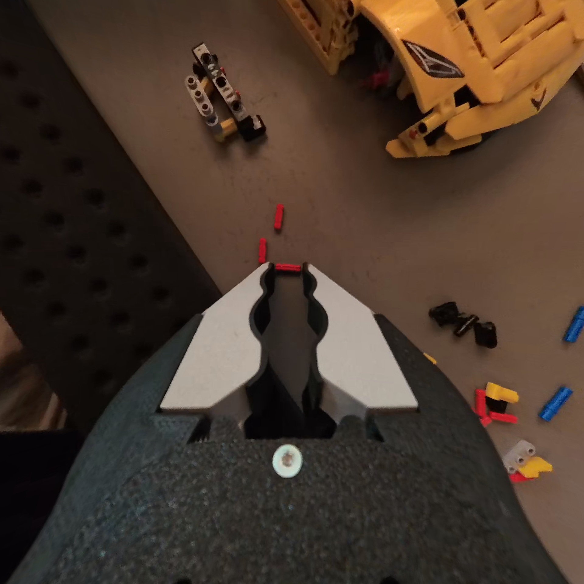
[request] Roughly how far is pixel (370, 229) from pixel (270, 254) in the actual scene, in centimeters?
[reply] 6.5cm
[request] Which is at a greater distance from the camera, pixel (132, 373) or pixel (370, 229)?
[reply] pixel (370, 229)
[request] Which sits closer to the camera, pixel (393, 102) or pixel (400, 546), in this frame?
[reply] pixel (400, 546)
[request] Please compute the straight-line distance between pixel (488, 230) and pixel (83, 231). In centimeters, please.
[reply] 23.8cm
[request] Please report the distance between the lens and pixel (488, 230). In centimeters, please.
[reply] 15.3cm
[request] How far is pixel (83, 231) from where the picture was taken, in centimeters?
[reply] 13.4cm
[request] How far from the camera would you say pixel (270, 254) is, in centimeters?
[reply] 15.6cm
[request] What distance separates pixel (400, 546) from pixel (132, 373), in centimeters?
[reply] 13.8cm
